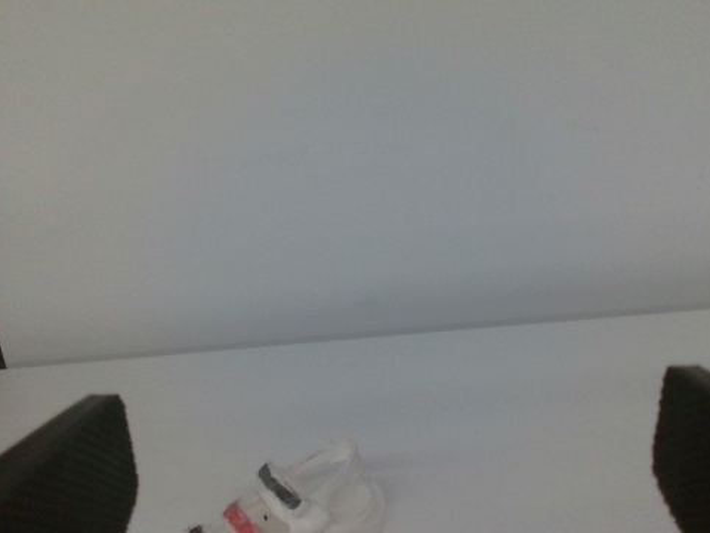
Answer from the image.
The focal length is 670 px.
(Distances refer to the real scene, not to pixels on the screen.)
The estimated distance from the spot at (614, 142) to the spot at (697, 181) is 10 cm.
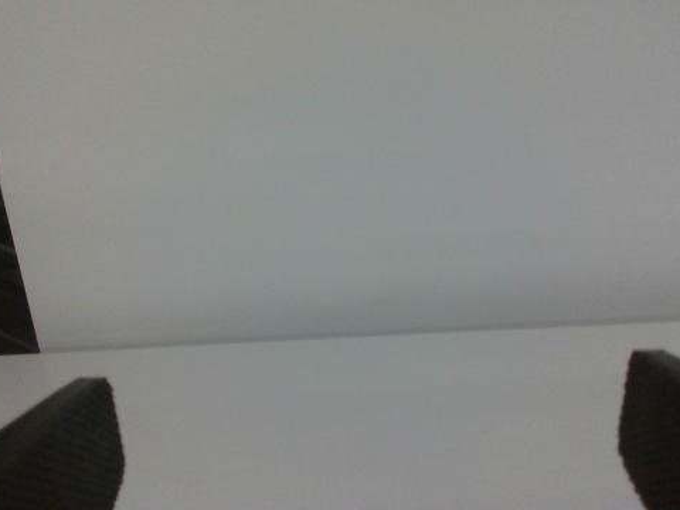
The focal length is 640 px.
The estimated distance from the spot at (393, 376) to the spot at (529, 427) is 12 cm.
